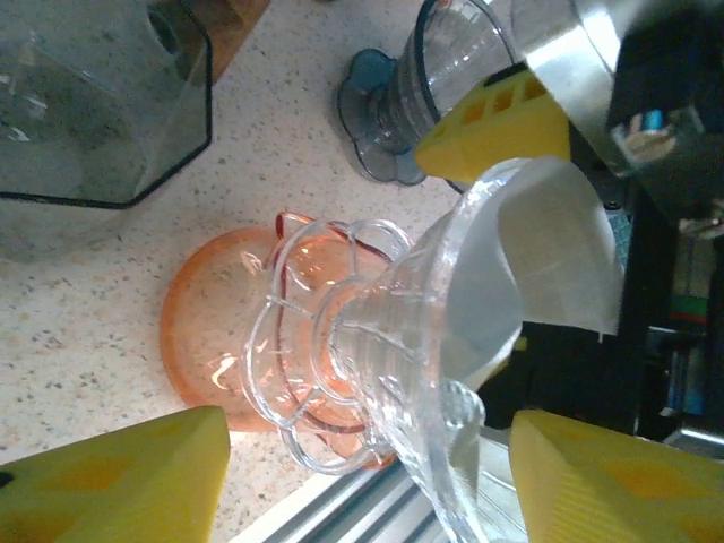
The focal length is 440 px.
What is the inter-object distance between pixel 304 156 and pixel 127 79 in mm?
102

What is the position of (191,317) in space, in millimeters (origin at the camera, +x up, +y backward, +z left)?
(-23, -218, 84)

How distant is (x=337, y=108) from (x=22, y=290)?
7.60 inches

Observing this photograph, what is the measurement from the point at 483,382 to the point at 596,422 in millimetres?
24

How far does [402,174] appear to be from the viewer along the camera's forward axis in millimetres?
313

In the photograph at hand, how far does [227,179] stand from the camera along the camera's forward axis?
237 mm

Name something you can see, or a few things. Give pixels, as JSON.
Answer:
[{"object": "clear dripper", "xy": [419, 339]}]

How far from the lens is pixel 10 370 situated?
0.171 meters

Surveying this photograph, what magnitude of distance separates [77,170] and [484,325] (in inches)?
7.43

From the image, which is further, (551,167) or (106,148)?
(106,148)

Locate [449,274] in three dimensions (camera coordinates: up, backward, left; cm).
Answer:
(-0.1, -8.4, -1.7)

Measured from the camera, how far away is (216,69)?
0.642 feet

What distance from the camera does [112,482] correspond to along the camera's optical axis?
2.68 inches

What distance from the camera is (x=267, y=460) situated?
0.241 m

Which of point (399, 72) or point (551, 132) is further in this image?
point (399, 72)

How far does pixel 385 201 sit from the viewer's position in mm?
313

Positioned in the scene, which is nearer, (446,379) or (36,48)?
(446,379)

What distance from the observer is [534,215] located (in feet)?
0.342
